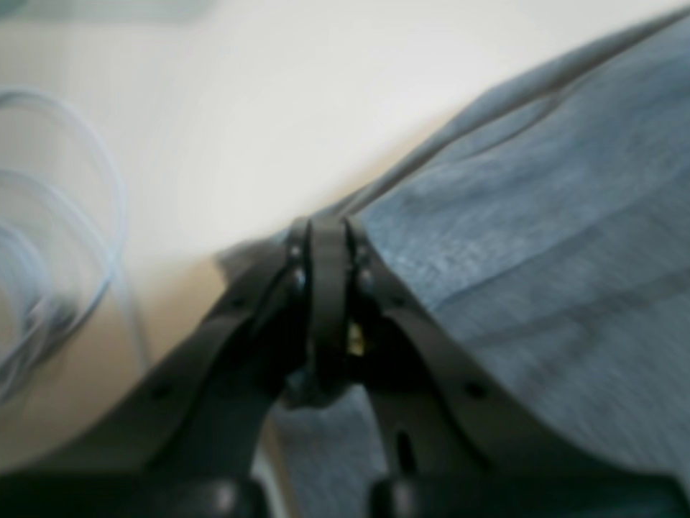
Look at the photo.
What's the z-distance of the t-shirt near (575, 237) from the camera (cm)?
18.8 cm.
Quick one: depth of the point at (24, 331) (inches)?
Roughly 8.4 in.
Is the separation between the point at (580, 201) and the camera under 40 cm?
Yes
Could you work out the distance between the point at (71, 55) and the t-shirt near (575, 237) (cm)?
That's roughly 28.7 cm.
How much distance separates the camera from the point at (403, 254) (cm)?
The point at (403, 254) sits about 17.3 cm away.
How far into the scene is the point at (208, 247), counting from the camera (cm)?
I'd say 20.2 cm.
